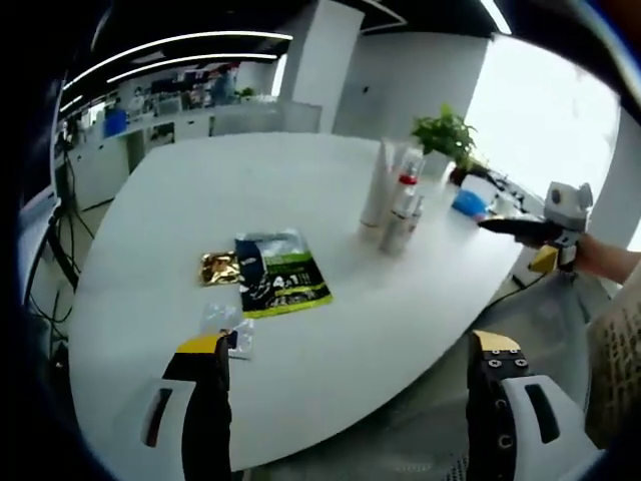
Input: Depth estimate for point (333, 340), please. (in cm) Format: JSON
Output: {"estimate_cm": 23.0}
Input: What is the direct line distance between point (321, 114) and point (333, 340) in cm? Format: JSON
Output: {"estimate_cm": 207.3}
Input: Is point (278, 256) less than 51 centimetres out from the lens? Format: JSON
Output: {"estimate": true}
